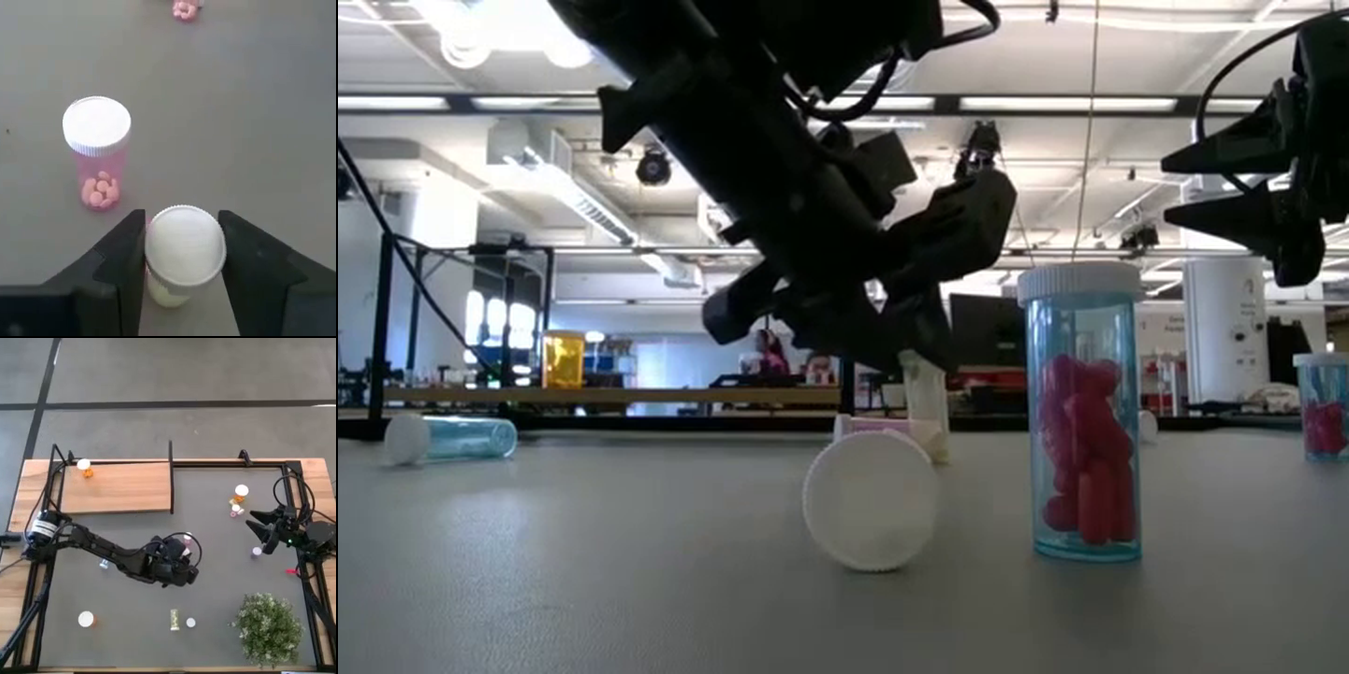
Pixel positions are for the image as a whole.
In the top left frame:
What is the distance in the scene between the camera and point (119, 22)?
0.834 ft

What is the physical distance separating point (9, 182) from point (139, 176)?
0.232 feet

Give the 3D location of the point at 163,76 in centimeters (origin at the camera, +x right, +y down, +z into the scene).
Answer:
(-0.3, -6.7, 22.5)

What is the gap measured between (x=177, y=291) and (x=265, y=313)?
0.028 metres

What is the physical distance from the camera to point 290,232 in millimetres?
171

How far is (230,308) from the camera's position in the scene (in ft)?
0.471

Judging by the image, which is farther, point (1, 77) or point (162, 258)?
point (1, 77)

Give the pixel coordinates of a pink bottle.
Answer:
(97,148)

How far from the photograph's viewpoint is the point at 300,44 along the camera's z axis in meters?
0.278

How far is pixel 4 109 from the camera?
18.4 centimetres

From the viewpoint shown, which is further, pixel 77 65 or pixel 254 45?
pixel 254 45

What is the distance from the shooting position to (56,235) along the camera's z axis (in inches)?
5.83

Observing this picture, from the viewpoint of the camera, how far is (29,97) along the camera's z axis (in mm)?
193

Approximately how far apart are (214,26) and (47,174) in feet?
0.657

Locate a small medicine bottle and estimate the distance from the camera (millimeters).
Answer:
(184, 251), 93 millimeters

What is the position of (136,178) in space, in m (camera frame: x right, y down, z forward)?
(-0.018, 0.006, 0.173)

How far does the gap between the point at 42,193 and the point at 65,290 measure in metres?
0.135

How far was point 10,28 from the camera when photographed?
22.9cm

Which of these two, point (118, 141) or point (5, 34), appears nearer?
point (118, 141)
